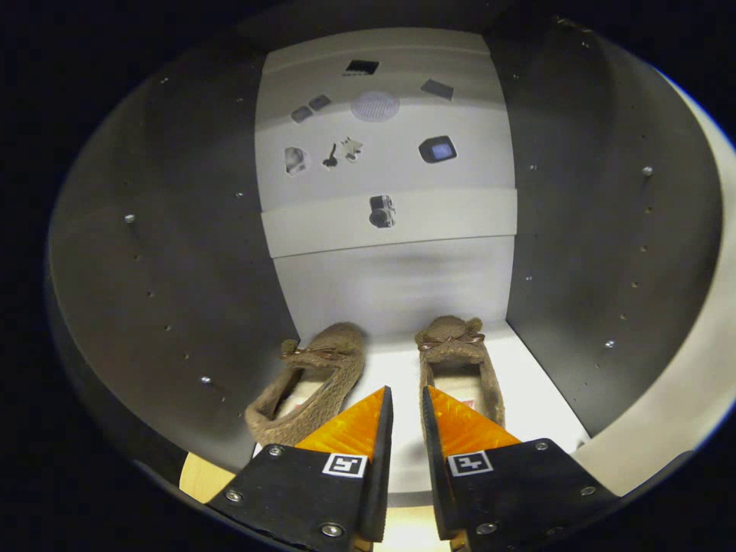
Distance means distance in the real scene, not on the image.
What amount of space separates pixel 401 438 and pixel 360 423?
0.478 ft

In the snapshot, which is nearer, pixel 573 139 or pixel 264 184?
pixel 573 139

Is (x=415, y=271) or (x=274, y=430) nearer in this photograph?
(x=274, y=430)

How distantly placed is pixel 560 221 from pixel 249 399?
0.400 meters

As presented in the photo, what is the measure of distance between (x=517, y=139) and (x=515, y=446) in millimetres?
355

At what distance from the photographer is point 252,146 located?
275mm

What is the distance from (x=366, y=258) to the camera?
1.098 feet

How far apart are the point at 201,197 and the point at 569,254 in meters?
0.368

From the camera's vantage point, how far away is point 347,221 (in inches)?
12.51

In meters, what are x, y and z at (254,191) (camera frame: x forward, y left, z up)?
(0.296, 0.156, 0.129)

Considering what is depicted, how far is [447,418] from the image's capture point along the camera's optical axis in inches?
3.81

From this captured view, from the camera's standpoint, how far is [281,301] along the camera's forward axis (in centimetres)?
35.9

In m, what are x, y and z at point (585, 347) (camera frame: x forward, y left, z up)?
(0.162, -0.203, -0.077)

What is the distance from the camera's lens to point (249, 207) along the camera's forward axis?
0.947 feet

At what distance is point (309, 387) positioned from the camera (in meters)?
0.233

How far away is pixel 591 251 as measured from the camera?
0.153 meters

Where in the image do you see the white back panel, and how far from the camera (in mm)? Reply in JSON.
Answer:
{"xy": [397, 284], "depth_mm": 346}

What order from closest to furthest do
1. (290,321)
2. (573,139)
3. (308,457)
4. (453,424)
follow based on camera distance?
(308,457), (453,424), (573,139), (290,321)
